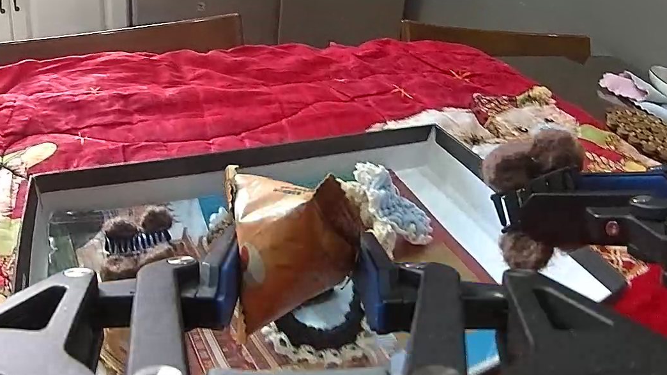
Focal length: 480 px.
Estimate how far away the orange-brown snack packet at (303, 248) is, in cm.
13.4
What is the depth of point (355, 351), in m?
0.214
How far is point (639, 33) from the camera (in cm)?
84.6
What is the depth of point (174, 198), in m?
0.317
